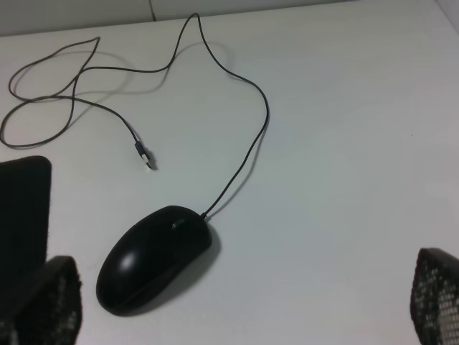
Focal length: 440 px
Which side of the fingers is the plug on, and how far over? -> 8.4 centimetres to the left
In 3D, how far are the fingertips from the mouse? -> 26.0 centimetres
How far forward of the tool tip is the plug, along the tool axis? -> 34.6 centimetres
